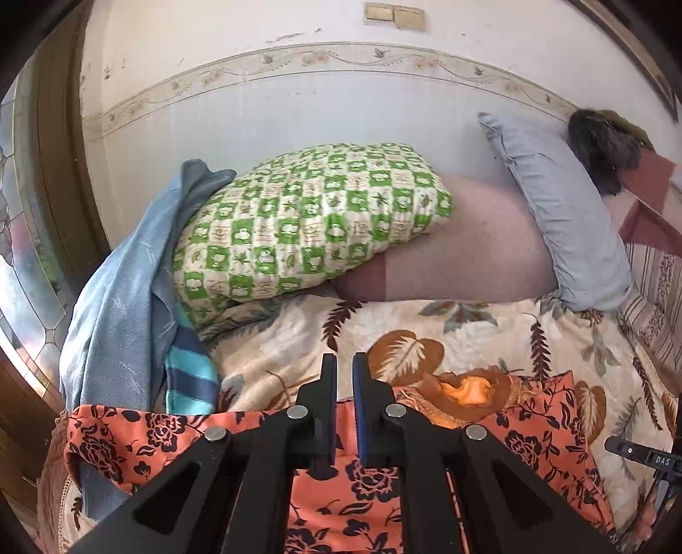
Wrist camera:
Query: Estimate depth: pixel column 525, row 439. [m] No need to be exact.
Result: 0.25
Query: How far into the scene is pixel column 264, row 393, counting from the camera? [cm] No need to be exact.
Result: 33
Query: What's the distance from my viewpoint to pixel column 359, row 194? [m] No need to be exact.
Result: 0.40
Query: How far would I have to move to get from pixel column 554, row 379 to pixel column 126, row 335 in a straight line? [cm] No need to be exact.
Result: 69
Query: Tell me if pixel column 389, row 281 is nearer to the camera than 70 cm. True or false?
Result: True.
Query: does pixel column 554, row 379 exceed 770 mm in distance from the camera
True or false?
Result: False.
